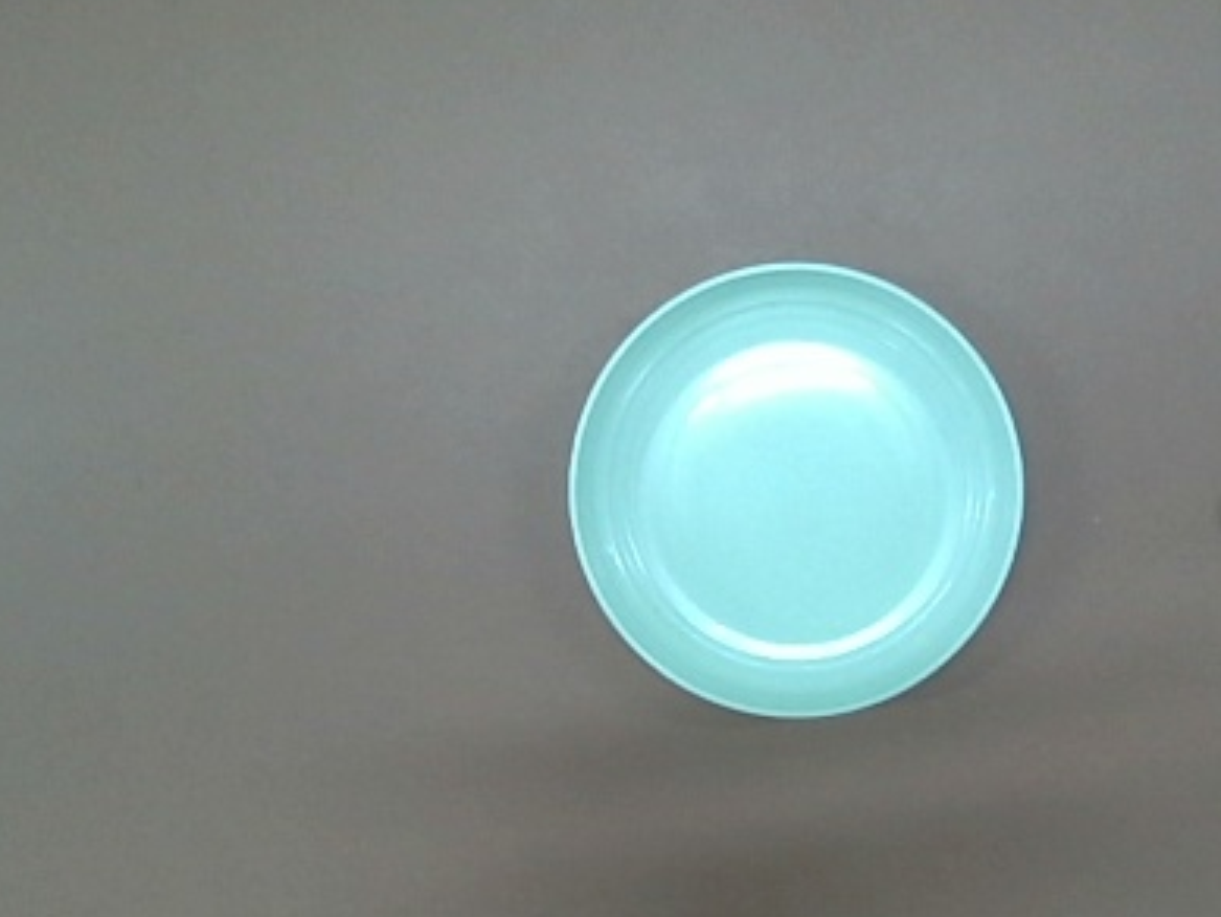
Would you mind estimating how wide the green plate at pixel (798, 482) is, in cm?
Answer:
19.7
